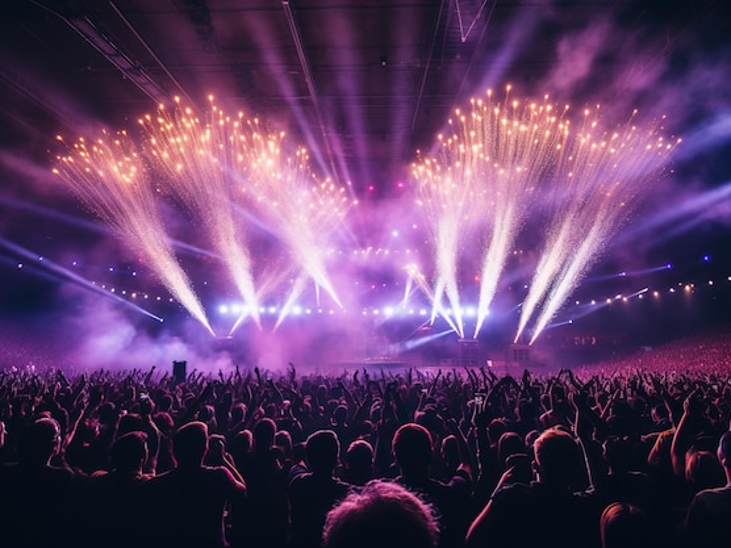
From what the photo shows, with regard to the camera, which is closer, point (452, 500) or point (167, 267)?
point (452, 500)

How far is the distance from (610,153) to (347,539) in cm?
1957

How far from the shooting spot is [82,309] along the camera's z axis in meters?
21.8

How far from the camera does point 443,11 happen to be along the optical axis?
10.5 m

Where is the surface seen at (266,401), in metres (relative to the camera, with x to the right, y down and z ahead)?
(-1.68, 2.16, 7.48)

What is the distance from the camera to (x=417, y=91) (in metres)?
14.1

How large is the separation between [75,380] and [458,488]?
14.9 metres

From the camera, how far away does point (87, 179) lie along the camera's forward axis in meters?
18.5

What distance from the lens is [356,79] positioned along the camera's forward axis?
1359 cm

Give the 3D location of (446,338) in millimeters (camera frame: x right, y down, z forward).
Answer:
(5043, 4012, 27410)

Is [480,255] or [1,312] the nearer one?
[1,312]

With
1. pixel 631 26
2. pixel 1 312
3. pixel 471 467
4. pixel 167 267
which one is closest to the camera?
pixel 471 467

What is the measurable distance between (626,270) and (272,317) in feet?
65.4

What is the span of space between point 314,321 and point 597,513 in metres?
26.0

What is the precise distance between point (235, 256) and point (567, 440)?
2404 centimetres

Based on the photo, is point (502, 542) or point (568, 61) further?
point (568, 61)

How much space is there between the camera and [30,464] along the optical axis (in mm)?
2744

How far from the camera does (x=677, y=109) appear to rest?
14.3 m

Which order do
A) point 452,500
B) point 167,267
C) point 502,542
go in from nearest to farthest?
point 502,542 → point 452,500 → point 167,267

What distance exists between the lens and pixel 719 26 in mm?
11048

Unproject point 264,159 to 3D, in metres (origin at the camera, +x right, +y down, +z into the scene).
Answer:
(-4.34, -4.94, 19.10)

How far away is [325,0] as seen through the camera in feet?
33.8

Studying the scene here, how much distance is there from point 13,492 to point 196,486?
42.2 inches
